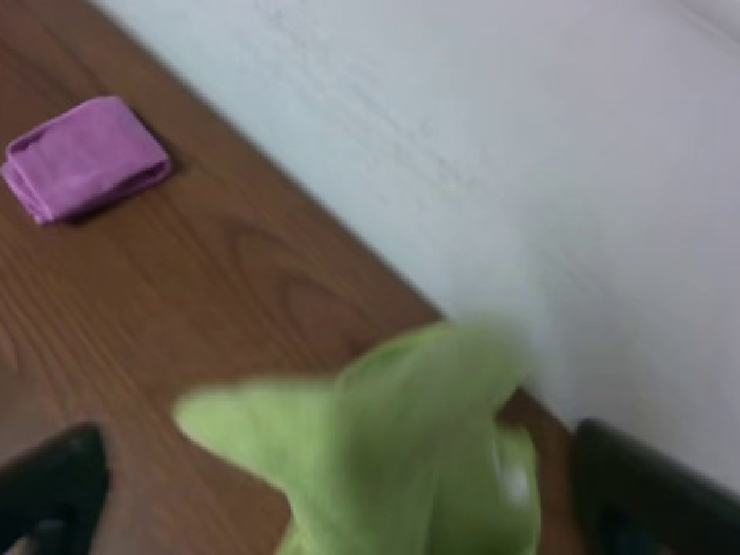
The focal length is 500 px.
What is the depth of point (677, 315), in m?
0.40
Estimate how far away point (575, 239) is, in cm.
42.4
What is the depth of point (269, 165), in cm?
62.6
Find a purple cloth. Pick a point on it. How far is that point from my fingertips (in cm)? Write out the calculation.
Where the fingertips would meet: at (328, 459), depth ≈ 9.5 cm
Purple cloth: at (90, 156), depth ≈ 53.1 cm
Ahead = object depth - fingertip depth = 53.1 - 9.5 = 43.6 cm
Right of the fingertips ≈ -25.6 cm
Down from the fingertips ≈ -16.2 cm
Distance = √(ahead² + right² + down²) = √(43.6² + (-25.6)² + (-16.2)²) = 53.1 cm
